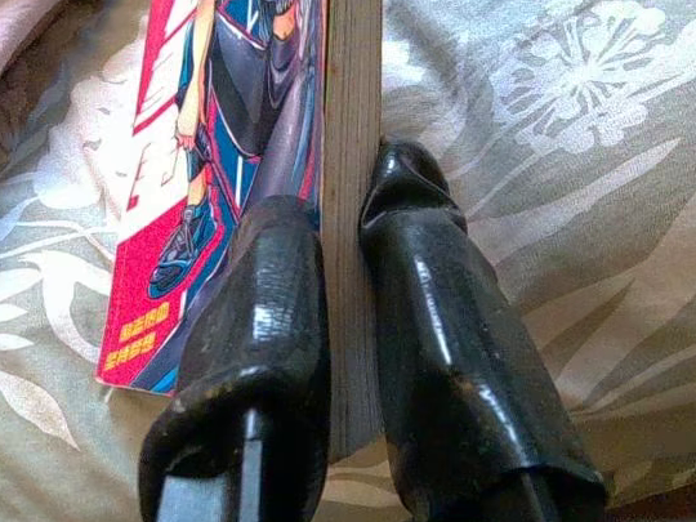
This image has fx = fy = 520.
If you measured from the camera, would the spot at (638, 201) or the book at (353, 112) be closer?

Of the spot at (638, 201) and the book at (353, 112), the one in front from the camera's view is the book at (353, 112).

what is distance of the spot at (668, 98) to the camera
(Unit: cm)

The camera is separated from the spot at (668, 98) by 15 centimetres.

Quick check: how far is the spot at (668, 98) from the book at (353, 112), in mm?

distance from the spot at (668, 98) to the book at (353, 112) is roughly 110 millimetres

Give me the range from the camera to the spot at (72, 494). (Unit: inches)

The z-distance from the camera to the spot at (72, 494) is 7 inches.

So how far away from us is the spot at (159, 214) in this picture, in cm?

The depth of the spot at (159, 214) is 18 centimetres.

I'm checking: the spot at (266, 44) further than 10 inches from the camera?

no

